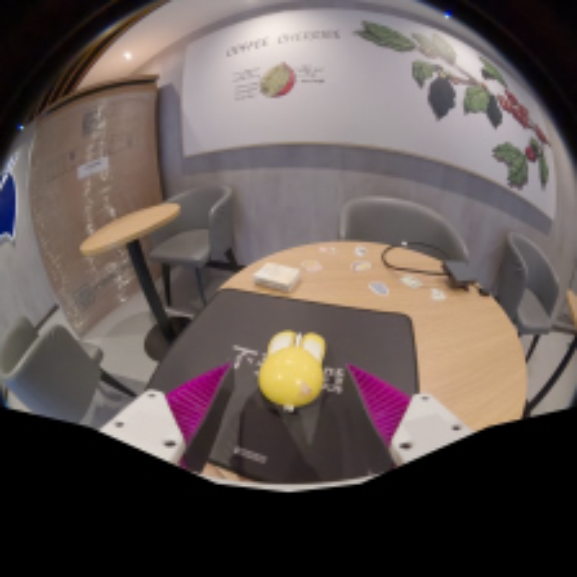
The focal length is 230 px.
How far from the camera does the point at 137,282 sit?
168.0 cm

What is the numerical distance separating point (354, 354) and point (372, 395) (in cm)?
13.8

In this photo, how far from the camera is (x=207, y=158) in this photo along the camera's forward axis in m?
1.39

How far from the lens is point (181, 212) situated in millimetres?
1540

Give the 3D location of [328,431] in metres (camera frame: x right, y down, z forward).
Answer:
(0.036, 0.129, 0.171)

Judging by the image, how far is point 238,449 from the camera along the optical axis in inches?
6.14

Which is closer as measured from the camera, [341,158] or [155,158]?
[341,158]

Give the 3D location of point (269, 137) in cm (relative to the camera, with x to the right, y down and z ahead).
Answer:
(-12.1, -92.2, 116.1)

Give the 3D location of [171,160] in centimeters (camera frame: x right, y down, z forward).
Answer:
(-98.4, -106.1, 147.2)

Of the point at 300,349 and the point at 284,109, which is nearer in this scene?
the point at 300,349

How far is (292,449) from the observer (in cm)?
15.7

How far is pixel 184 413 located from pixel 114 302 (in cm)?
199.9

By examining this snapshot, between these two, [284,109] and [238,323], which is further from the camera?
[284,109]

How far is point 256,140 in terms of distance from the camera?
1.19 m

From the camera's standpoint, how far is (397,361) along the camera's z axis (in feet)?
0.75

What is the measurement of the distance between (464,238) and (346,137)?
1.00m

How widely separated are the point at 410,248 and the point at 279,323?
1.01m

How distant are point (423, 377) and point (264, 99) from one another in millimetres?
1502

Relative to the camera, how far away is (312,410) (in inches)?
7.47

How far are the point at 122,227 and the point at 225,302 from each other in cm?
78.8

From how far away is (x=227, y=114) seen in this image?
1.10 meters

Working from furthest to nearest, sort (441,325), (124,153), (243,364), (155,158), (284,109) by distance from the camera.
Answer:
1. (155,158)
2. (124,153)
3. (284,109)
4. (441,325)
5. (243,364)

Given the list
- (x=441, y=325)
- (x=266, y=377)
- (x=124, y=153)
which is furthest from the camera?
(x=124, y=153)
